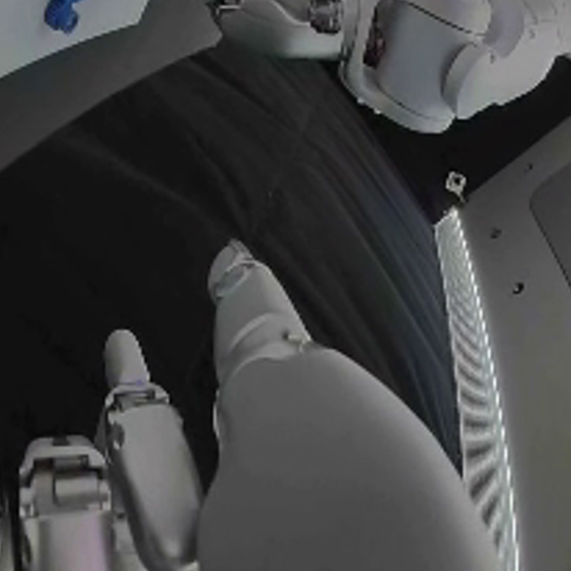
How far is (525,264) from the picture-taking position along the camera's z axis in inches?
82.63

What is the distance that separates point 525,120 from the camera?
2.622m

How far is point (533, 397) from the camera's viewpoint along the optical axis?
1.519 metres

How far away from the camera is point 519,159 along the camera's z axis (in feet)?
9.079

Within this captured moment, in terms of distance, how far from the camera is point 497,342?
6.259 ft

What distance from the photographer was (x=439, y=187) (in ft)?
10.280

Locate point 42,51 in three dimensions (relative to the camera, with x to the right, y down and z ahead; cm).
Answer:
(-18.3, -16.2, 24.7)

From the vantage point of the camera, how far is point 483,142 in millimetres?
2787

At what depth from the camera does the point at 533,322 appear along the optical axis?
1.785 metres

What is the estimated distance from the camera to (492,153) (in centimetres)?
279.3

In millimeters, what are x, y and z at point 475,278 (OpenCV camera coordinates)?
(1262, -85, 2373)
